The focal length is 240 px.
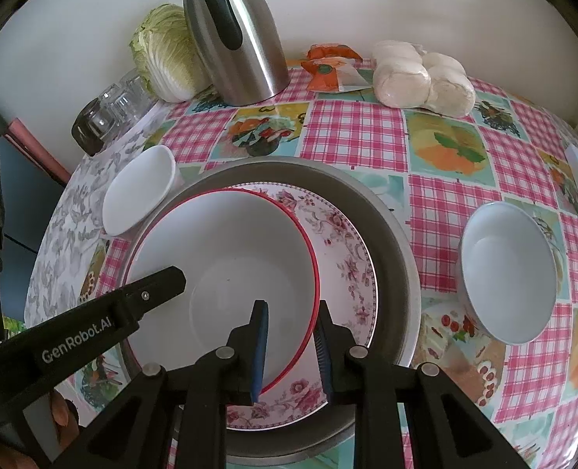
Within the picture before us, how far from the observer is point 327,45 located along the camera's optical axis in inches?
12.21

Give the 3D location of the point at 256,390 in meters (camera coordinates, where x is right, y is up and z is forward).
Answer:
(-0.011, -0.051, 0.066)

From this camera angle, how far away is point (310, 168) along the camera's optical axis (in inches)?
7.25

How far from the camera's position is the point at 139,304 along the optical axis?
9.4 cm

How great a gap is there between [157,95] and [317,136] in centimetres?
33.4

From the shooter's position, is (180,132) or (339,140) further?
(180,132)

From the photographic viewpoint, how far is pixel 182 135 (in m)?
0.332

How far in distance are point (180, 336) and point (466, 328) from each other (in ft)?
0.737

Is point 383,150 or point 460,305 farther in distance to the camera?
point 383,150

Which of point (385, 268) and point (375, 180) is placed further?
point (375, 180)

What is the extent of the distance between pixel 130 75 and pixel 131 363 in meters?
0.597

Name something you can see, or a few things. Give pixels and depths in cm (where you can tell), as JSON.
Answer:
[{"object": "floral plate", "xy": [345, 258], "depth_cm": 15.9}, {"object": "squarish white bowl", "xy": [139, 188], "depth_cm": 25.7}, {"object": "cabbage", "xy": [166, 51]}, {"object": "orange packet", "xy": [326, 71], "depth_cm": 27.2}, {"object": "red-rimmed white bowl", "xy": [228, 258], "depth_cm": 16.3}, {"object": "round white bowl", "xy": [506, 270]}]

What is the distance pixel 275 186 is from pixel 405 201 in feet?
0.415

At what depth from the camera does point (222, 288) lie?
0.160 meters

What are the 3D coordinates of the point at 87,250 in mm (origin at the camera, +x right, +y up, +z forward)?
(-325, -22, 285)

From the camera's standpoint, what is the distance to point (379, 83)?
0.241m

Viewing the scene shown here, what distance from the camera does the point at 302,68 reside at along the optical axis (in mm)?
364

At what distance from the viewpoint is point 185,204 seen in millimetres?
133
